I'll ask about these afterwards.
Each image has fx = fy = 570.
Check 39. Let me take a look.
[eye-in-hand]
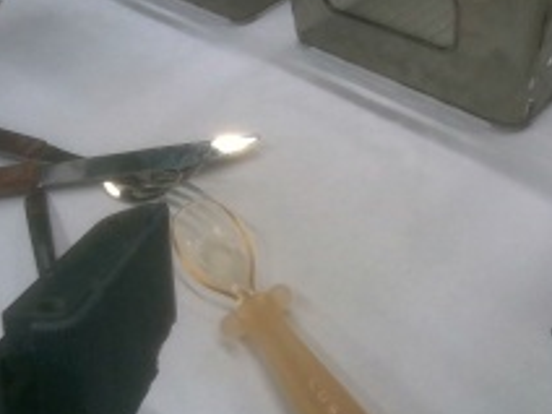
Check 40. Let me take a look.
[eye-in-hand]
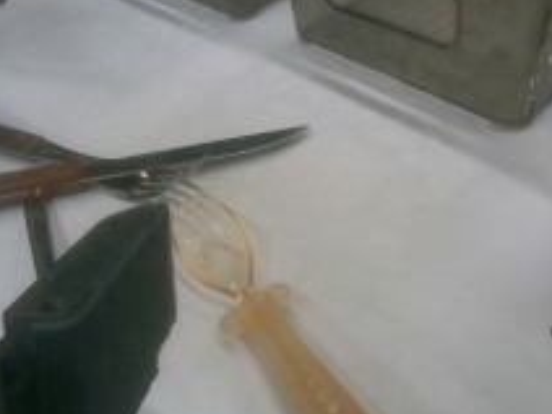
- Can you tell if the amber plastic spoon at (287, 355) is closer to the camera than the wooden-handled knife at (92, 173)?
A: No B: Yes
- B
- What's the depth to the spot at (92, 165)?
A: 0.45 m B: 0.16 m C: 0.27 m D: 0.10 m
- C
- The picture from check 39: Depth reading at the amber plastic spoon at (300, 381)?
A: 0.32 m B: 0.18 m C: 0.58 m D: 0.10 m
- B
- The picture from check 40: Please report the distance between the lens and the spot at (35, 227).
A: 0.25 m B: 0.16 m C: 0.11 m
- A
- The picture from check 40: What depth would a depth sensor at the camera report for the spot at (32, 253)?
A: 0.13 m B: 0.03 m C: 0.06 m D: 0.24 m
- D
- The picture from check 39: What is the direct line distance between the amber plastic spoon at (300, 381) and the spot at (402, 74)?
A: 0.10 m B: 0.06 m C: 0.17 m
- C
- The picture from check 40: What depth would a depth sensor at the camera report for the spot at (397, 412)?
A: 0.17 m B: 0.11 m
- A
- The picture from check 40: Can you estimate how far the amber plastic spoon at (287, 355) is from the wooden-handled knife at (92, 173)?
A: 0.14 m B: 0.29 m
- A
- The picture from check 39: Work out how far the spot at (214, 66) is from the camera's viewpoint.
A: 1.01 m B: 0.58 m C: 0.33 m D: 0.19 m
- C
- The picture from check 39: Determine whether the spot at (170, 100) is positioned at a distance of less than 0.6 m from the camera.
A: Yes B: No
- A
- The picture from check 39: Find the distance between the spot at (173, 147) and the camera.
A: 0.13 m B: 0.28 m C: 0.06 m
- B
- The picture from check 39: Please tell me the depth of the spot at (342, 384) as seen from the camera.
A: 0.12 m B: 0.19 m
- B
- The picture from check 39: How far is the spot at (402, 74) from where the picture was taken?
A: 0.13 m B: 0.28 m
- B
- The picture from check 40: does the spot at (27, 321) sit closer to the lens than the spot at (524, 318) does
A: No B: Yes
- B
